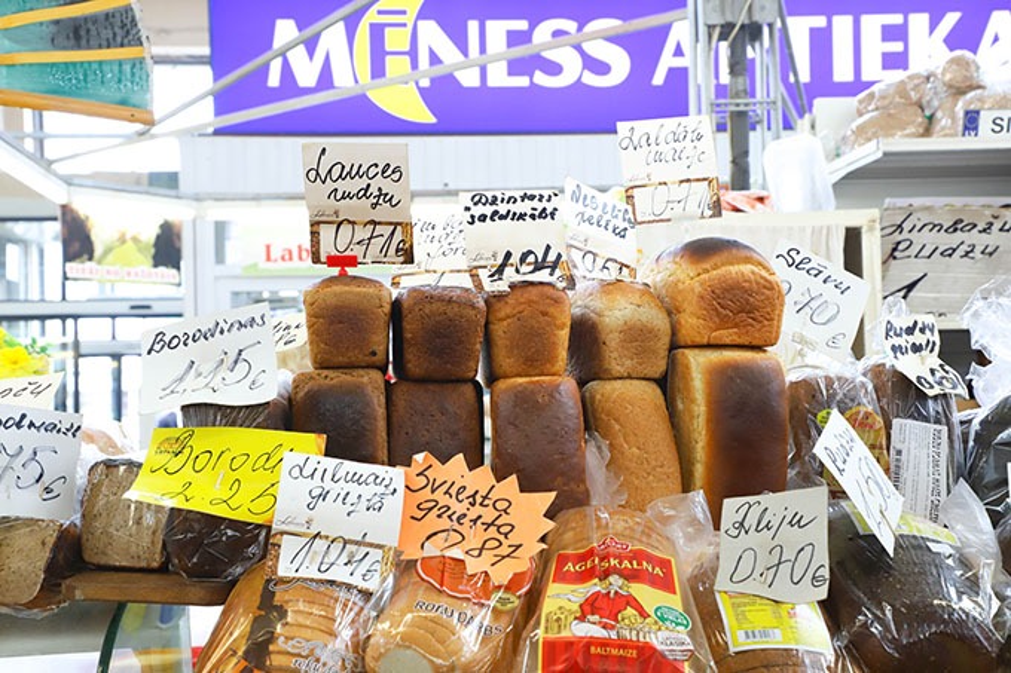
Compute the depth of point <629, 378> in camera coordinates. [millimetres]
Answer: 1606 millimetres.
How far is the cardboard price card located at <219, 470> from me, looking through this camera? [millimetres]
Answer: 1425 millimetres.
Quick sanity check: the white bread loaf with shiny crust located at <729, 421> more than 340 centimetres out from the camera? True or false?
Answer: False.
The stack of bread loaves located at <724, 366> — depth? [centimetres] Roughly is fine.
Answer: 155 centimetres.
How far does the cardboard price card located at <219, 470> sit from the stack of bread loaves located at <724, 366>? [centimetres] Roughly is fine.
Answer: 55 centimetres.
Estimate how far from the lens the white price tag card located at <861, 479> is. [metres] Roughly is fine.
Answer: 1.43 metres.
